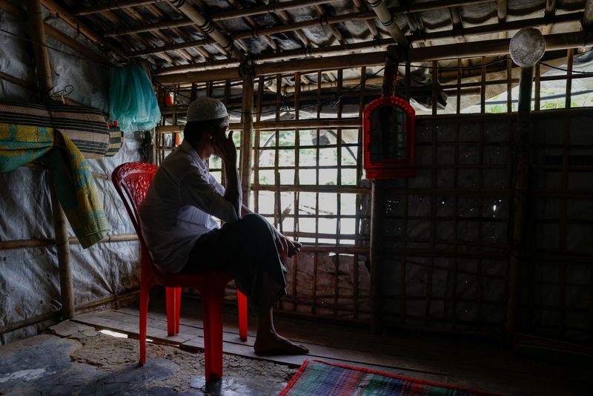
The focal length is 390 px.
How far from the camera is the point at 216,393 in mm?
1899

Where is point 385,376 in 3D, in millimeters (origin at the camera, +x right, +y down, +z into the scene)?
(478, 963, 2104)

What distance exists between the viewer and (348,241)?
3.24 meters

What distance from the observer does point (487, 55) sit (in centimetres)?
288

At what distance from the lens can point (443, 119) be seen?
2.92 metres

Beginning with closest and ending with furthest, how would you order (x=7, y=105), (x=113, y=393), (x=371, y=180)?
(x=113, y=393), (x=7, y=105), (x=371, y=180)

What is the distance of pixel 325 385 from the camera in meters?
2.00

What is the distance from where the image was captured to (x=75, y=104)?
10.2ft

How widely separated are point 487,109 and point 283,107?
18.5ft

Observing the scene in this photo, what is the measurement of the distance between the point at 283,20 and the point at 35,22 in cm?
175

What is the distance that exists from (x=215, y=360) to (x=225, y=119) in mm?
1284

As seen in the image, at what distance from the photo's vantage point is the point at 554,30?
109 inches

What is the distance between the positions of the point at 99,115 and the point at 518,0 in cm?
299

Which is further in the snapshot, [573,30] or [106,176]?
[106,176]

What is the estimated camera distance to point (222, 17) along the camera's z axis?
286 cm

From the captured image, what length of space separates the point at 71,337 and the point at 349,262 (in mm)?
2074

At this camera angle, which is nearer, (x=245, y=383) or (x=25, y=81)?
(x=245, y=383)

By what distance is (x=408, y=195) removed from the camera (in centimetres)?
301

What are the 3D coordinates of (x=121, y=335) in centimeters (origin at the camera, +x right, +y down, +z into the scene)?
(-123, 97, 274)

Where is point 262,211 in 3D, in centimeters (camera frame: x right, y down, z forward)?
(-31, 12, 354)

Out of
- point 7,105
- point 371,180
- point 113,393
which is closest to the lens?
point 113,393

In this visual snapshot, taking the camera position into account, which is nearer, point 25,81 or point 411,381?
point 411,381

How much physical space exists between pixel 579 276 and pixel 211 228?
8.13 feet
